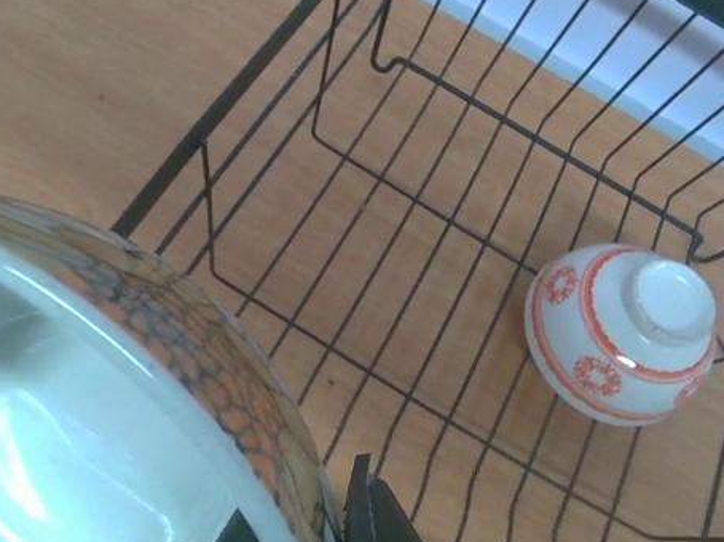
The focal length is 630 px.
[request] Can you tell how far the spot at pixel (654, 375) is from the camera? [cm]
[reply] 34.8 cm
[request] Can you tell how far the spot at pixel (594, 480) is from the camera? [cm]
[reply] 38.4 cm
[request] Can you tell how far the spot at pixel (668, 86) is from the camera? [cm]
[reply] 51.1 cm
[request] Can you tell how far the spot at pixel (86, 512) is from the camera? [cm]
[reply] 12.4 cm
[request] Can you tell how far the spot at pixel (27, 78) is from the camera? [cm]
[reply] 39.5 cm
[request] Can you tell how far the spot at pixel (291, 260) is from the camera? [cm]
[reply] 39.1 cm
